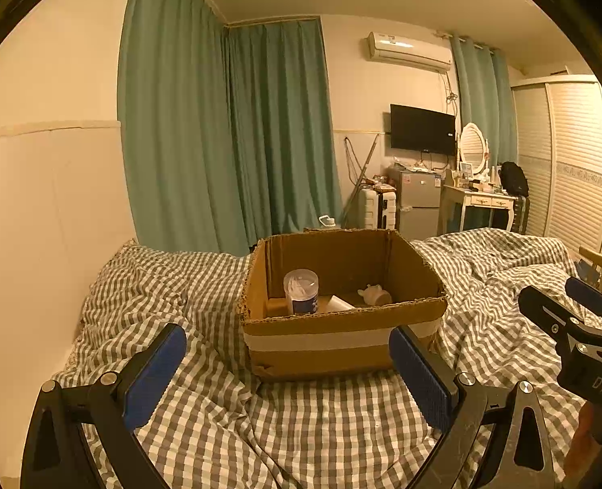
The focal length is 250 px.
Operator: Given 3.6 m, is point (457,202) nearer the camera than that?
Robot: yes
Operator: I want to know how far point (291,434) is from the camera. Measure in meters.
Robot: 0.26 m
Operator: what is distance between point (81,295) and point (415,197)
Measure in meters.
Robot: 2.22 m
